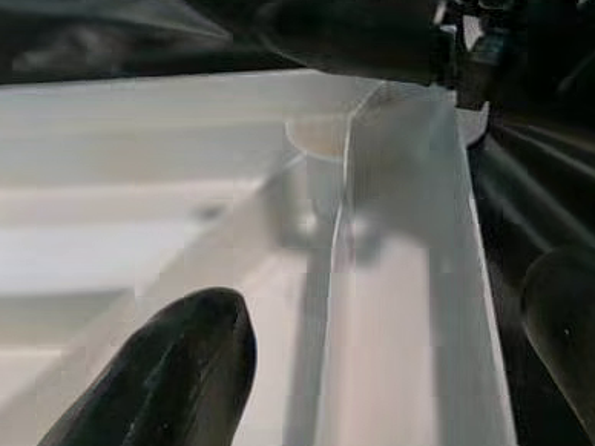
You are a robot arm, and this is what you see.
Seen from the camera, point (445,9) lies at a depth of 21.1 centimeters.
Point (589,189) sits 26.5 centimeters from the camera.
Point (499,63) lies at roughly 20.4 centimeters from the camera.
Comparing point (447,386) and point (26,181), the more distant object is point (26,181).
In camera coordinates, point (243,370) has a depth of 9.6 centimeters.
